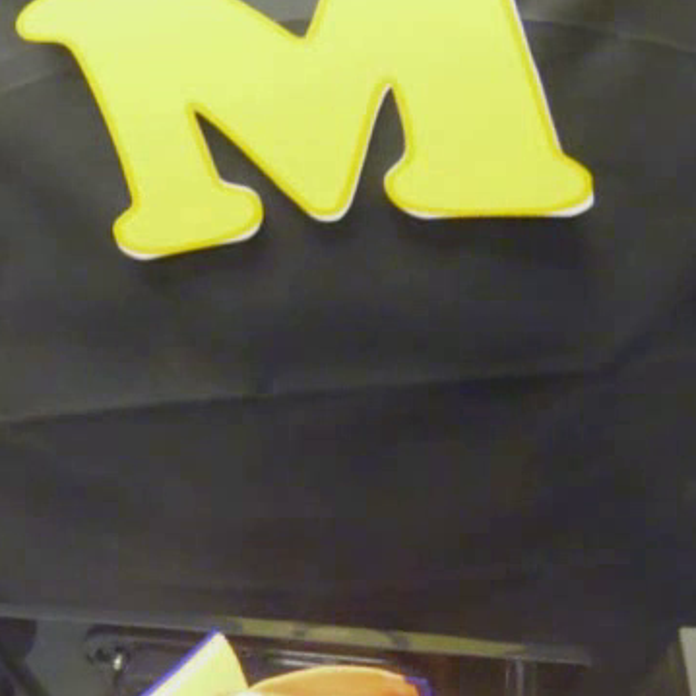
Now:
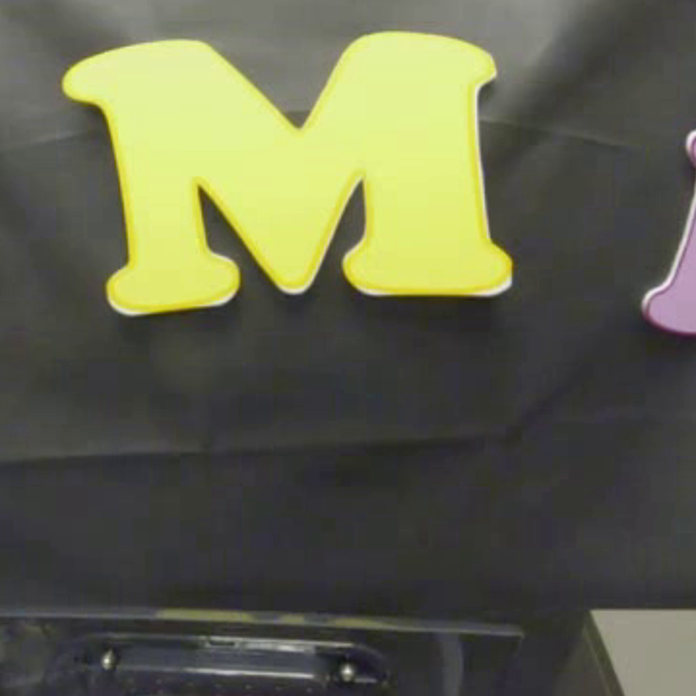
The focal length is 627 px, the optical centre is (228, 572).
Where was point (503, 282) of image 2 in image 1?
[582, 199]
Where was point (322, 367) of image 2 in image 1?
[379, 303]
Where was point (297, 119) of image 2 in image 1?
[297, 28]
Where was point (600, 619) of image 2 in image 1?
[685, 637]
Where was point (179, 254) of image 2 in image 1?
[187, 188]
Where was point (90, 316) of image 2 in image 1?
[107, 264]
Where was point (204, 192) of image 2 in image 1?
[203, 118]
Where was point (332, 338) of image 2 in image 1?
[385, 272]
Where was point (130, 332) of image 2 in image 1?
[152, 277]
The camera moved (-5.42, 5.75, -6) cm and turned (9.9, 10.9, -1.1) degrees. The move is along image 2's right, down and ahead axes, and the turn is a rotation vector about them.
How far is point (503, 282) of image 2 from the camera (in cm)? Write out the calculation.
Same point in image 1: (582, 199)
Lens distortion: too large to triangulate
Depth ≈ 47.0 cm
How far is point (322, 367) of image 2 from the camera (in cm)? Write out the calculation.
Same point in image 1: (379, 303)
Lens distortion: too large to triangulate
Depth ≈ 56.8 cm
